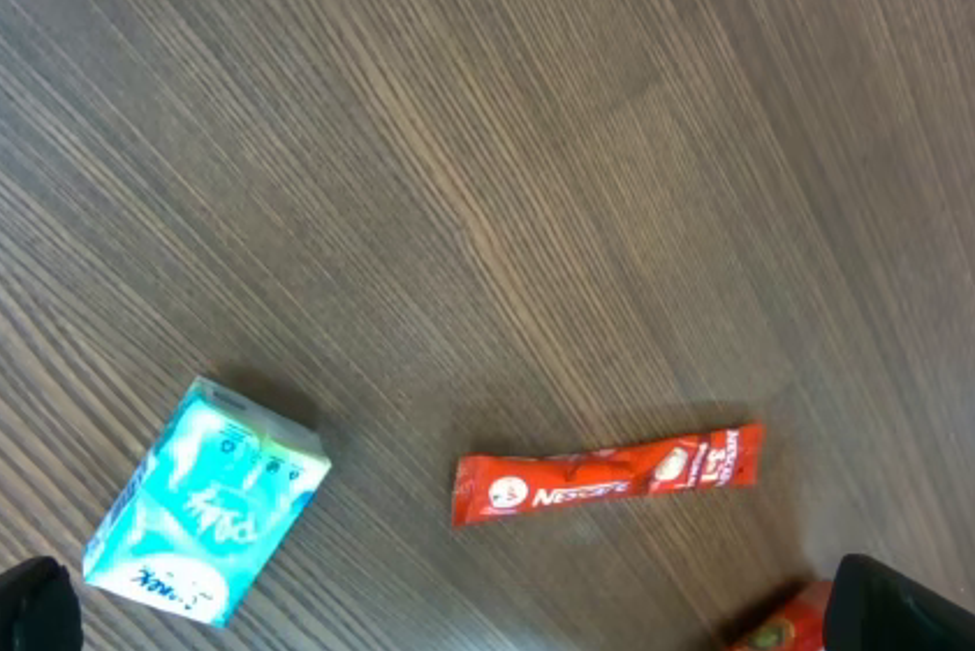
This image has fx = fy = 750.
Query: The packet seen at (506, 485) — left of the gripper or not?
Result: no
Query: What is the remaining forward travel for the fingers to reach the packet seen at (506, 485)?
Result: ~17.0 centimeters
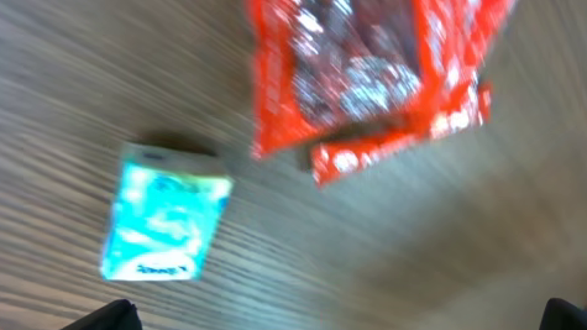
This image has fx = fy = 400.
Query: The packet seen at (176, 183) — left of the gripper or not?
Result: yes
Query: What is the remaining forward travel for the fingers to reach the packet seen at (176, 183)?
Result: ~10.9 centimeters
